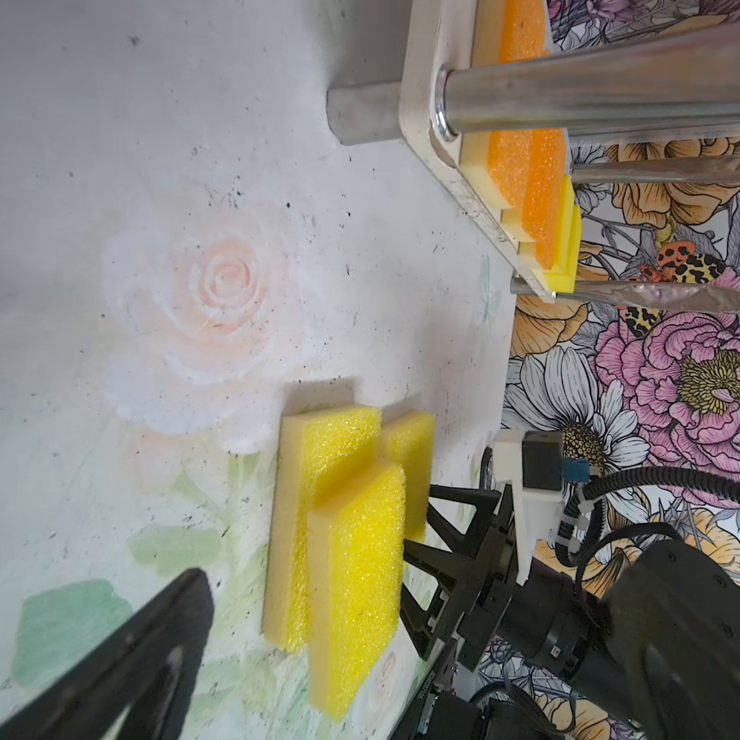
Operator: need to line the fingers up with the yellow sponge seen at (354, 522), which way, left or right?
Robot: left
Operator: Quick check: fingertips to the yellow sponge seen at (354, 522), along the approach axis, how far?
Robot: approx. 0.092 m
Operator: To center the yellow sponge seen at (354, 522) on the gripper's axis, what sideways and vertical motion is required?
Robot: left by 0.033 m, down by 0.079 m
